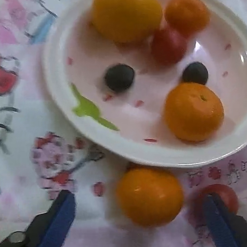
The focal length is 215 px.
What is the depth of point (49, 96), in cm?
14.7
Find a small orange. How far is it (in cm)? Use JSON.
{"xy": [150, 195], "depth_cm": 12.2}
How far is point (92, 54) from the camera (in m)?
0.173
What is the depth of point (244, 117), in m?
0.161
